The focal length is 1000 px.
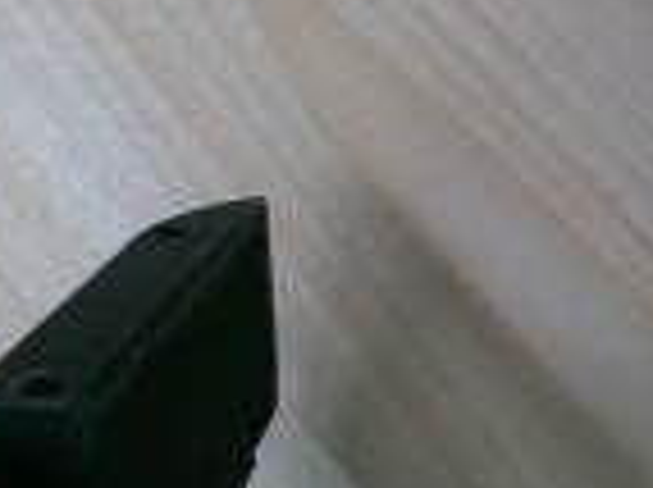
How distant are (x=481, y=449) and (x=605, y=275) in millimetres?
25

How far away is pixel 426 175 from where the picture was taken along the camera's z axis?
0.115m

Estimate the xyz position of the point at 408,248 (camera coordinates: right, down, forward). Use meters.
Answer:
(0.010, 0.001, 0.119)

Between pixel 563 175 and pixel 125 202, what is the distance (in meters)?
0.054

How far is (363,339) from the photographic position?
0.120 meters

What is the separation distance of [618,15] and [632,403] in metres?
0.046

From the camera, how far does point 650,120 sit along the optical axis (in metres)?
0.111

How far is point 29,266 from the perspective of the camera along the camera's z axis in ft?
0.425

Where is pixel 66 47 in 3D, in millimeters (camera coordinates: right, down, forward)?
(-31, -25, 131)

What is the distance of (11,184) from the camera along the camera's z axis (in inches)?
5.15

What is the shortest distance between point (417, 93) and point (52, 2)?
49 mm

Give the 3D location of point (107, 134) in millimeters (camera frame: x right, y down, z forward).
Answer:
(-26, -13, 127)

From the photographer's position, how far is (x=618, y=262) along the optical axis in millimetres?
111

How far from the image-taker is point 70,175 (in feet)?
0.418

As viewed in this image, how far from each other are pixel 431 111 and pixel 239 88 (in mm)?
25

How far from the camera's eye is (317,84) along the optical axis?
0.398ft

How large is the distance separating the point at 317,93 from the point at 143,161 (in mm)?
23

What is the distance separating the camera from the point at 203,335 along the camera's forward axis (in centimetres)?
8.2
